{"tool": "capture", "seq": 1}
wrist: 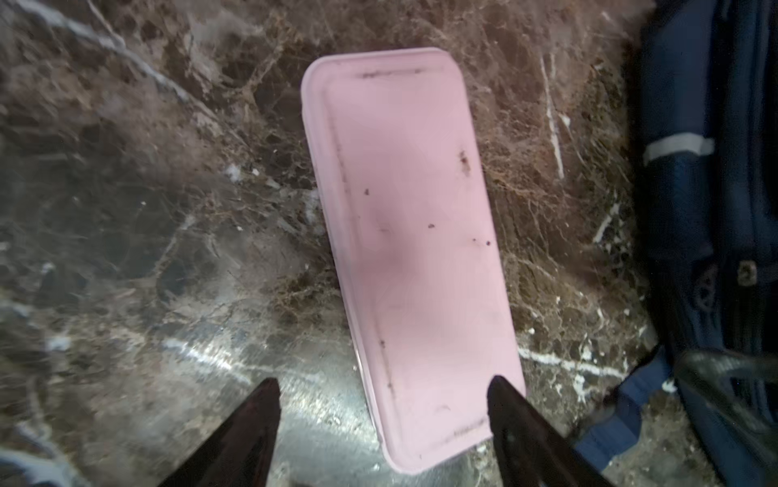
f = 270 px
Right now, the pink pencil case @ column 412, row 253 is 6.3cm from the gripper tips.
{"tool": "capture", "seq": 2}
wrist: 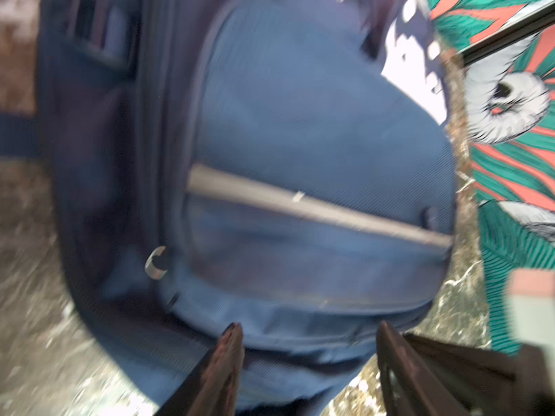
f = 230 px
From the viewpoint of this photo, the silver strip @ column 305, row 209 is 13.8cm away.
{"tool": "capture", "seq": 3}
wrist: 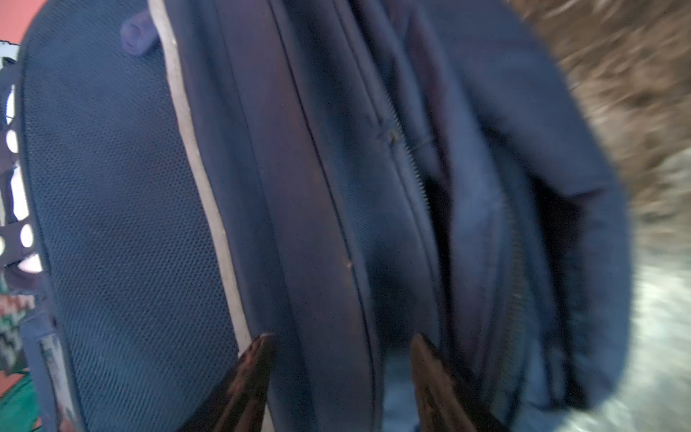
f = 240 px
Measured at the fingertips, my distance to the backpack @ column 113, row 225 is 11.7cm.
